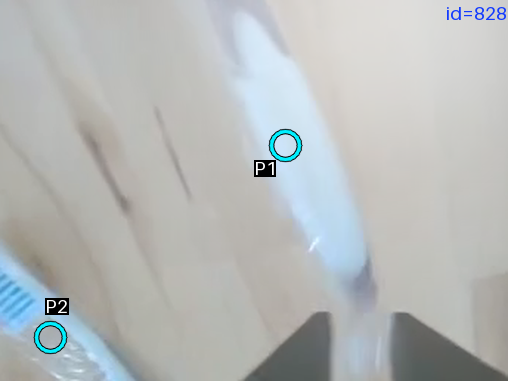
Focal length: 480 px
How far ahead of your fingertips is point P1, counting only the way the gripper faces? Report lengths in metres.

Approx. 0.039 m.

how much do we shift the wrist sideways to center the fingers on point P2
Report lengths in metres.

0.101 m to the left.

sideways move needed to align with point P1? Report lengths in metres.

0.019 m to the left.

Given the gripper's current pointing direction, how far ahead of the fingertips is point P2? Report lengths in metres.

Approx. 0.047 m.

